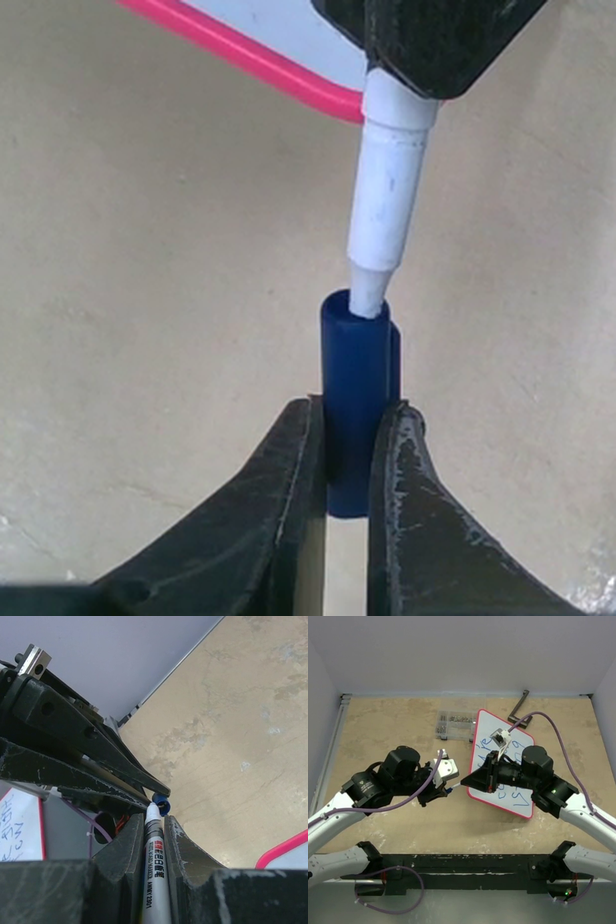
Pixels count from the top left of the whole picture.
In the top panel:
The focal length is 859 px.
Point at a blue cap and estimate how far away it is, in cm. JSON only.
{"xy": [356, 375], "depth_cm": 13.4}
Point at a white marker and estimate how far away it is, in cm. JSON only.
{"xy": [387, 196], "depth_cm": 11.4}
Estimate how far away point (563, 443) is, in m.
0.361
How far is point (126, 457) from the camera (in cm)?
36.0
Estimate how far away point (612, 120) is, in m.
0.373
